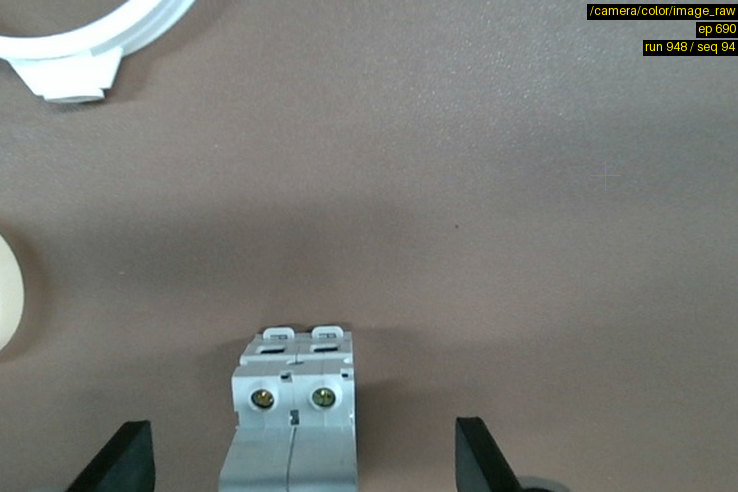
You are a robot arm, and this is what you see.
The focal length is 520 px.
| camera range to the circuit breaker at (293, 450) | 14.1 cm. |
